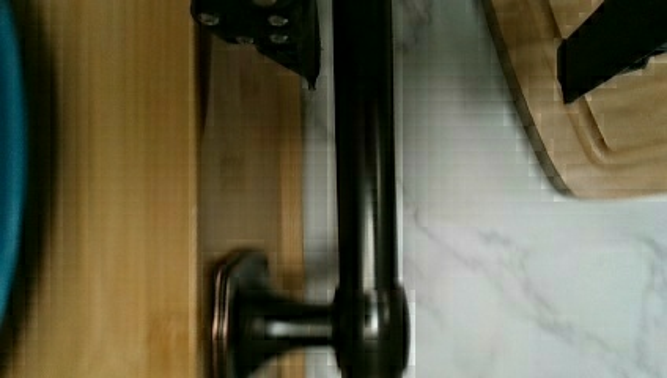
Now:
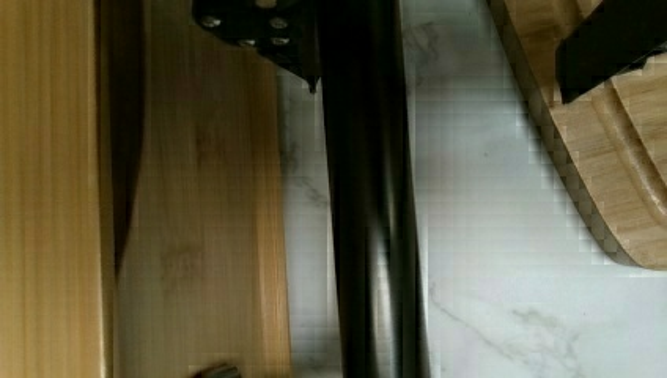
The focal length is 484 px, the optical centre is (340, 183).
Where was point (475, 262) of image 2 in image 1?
[452, 193]
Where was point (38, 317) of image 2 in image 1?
[155, 184]
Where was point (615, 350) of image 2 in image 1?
[557, 265]
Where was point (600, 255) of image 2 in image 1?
[550, 192]
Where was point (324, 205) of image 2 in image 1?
[331, 142]
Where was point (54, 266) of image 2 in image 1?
[166, 153]
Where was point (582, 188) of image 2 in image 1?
[538, 135]
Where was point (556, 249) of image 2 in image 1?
[516, 185]
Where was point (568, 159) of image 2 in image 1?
[529, 112]
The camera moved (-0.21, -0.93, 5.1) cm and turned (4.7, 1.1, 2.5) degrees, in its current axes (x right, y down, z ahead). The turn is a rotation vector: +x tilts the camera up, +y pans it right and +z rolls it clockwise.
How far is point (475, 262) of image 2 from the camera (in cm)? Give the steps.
In image 1: (452, 193)
Lens distortion: small
Without the rotation = (452, 193) rotated by (-4.7, -1.1, -2.5) degrees = (444, 228)
Shift in y = 228 − 262 = -34 px
Pixels from centre = 228 − 183 = 45 px
Depth = (focal length × move down − pixels from centre × move ahead) ÷ shift = (484 × (-0.93) − 45 × 5.1) ÷ (-34) = (-450.12 − 229.5) ÷ (-34) = -679.62 ÷ (-34) = 20.0 cm
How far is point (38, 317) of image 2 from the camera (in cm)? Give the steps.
In image 1: (155, 184)
Lens distortion: small
Without the rotation = (155, 184) rotated by (-4.7, -1.1, -2.5) degrees = (145, 232)
Shift in x = 145 − 38 = 107 px
Pixels from centre = 145 − 340 = -195 px
Depth = (focal length × move right − pixels from centre × move ahead) ÷ shift = (484 × (-0.21) − (-195) × 5.1) ÷ 107 = (-101.64 − (-994.5)) ÷ 107 = 892.86 ÷ 107 = 8.3 cm
